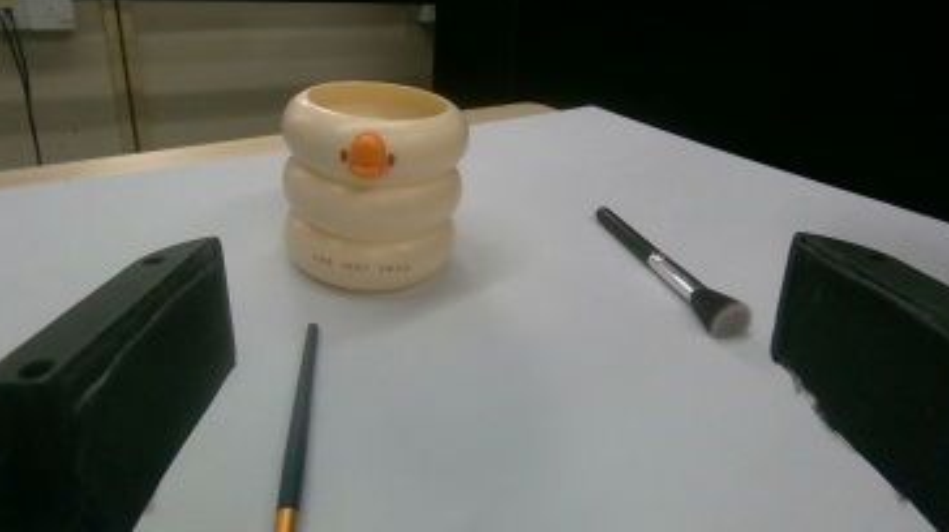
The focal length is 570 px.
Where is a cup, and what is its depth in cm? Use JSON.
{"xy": [374, 134], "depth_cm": 27.3}
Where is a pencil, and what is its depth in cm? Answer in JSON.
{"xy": [301, 408], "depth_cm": 23.3}
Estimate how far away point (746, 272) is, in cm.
38.7
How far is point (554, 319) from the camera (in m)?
0.314
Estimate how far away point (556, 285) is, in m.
0.346
